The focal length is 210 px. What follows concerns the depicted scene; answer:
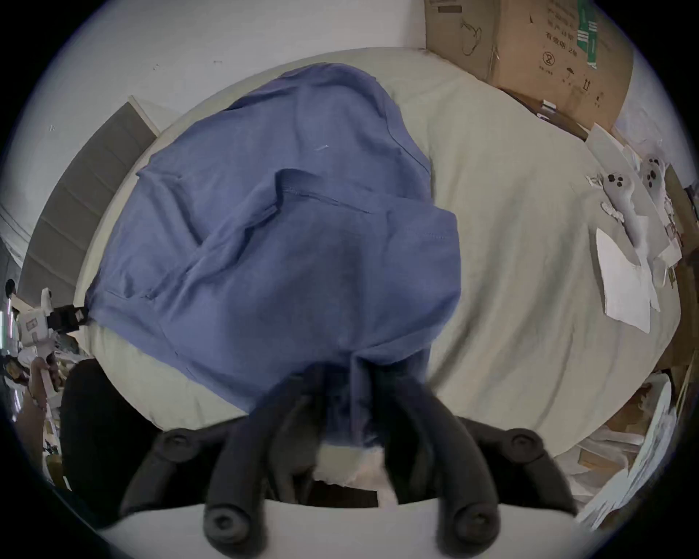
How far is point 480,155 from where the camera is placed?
14.8cm

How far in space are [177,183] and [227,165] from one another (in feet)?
0.263

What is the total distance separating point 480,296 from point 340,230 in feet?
0.328

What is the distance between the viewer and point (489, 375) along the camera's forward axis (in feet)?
0.306

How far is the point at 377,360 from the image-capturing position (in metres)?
0.104

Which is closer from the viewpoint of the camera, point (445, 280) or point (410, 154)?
point (445, 280)

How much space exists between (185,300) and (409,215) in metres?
0.185

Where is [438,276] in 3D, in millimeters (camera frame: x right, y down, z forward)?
(53, -2, 116)

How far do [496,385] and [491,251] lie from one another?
0.084 m

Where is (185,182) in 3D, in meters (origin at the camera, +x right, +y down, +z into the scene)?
(-0.189, -0.112, 0.172)

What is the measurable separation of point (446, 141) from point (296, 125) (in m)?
0.154

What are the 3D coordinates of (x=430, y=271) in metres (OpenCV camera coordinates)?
(0.048, -0.005, 0.117)

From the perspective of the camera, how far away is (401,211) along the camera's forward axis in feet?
0.438

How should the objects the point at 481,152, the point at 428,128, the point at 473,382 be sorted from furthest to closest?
1. the point at 428,128
2. the point at 481,152
3. the point at 473,382

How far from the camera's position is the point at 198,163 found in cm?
17.7

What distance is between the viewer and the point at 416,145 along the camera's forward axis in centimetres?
16.1

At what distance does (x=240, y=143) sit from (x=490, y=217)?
0.833ft

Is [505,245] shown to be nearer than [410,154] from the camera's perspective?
Yes

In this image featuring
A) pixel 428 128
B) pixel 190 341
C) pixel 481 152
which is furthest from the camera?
pixel 428 128

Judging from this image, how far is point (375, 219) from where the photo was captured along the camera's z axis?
13.5 centimetres

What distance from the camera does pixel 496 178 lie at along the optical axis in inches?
5.36

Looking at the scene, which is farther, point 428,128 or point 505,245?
point 428,128

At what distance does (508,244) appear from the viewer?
0.375 feet
